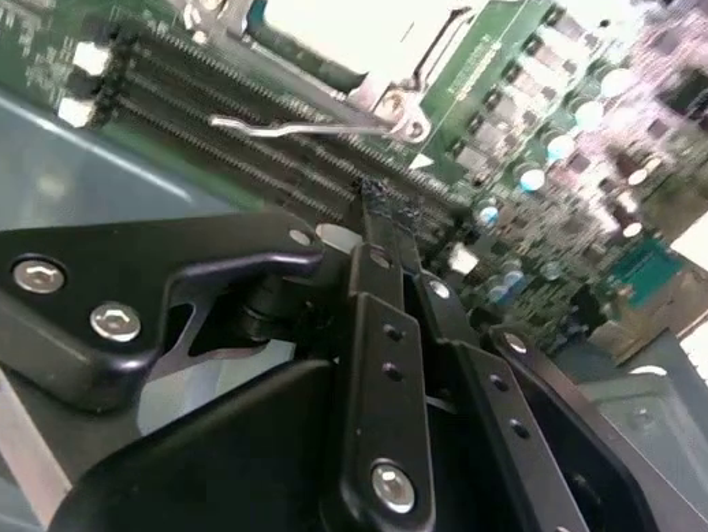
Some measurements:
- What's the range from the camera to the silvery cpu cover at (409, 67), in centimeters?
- 17.7 centimeters, roughly.
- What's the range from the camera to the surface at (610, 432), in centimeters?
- 10.2 centimeters, roughly.
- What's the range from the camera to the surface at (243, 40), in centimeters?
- 17.6 centimeters, roughly.
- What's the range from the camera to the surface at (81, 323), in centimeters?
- 6.7 centimeters, roughly.
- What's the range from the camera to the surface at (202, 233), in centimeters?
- 9.7 centimeters, roughly.
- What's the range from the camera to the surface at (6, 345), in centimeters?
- 6.7 centimeters, roughly.
